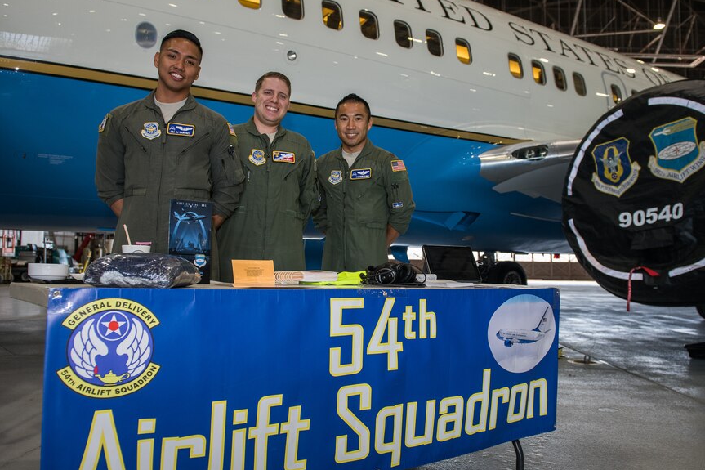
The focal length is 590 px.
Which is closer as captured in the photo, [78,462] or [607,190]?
[78,462]

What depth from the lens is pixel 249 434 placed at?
1.53 meters

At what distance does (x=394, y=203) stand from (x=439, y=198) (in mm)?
2534

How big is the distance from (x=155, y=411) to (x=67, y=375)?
0.22m

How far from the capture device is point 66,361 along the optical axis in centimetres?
130

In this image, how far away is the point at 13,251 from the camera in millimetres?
19625

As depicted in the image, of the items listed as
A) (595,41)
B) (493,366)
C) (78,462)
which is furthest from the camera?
(595,41)

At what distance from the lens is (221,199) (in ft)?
9.08

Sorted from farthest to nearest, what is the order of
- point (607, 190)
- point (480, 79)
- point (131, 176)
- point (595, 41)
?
1. point (595, 41)
2. point (480, 79)
3. point (607, 190)
4. point (131, 176)

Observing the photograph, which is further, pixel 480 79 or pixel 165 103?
pixel 480 79

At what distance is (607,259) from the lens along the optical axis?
311 cm

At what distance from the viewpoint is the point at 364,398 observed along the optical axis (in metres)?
1.75

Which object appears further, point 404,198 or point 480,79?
point 480,79

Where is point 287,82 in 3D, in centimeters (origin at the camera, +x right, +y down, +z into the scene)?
(-34, -79, 304)

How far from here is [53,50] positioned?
12.4 ft

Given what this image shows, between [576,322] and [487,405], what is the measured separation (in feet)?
21.7

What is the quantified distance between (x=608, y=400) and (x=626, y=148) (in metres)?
1.42

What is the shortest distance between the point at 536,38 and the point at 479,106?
61.5 inches

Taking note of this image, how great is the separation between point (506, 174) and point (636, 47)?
26382mm

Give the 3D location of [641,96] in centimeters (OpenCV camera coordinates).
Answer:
(158, -76, 317)

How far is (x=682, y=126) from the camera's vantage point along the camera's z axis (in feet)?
9.61

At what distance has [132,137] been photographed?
101 inches

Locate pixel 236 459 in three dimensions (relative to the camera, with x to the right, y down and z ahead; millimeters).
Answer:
(-297, 575, 1512)
